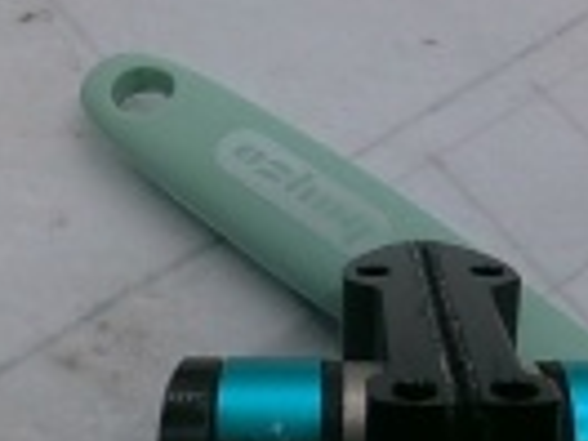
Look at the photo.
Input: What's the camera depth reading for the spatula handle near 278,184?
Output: about 120 millimetres
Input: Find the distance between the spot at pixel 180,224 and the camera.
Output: about 126 millimetres
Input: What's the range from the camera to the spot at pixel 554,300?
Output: about 120 millimetres
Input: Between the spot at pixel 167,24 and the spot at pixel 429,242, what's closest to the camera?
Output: the spot at pixel 429,242
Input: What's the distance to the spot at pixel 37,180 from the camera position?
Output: about 130 millimetres
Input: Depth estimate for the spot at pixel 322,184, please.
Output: about 115 millimetres
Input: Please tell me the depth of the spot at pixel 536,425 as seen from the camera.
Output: about 71 millimetres
